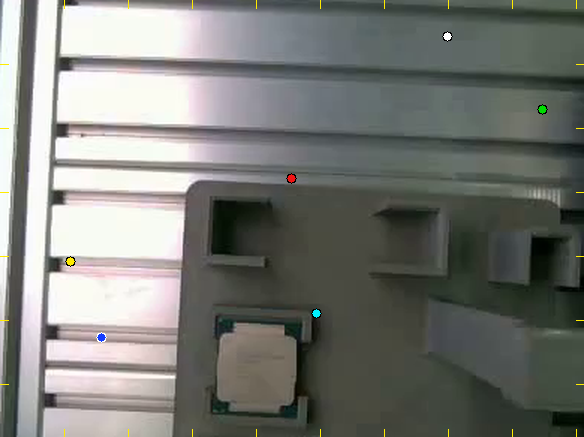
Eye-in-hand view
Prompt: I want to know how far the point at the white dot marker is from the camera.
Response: 36.3 centimeters

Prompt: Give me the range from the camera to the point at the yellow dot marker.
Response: 34.5 centimeters

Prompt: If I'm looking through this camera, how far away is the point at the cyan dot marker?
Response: 34.2 centimeters

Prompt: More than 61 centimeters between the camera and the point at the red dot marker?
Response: no

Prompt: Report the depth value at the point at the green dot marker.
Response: 36.3 centimeters

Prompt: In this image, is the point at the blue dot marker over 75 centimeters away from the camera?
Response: no

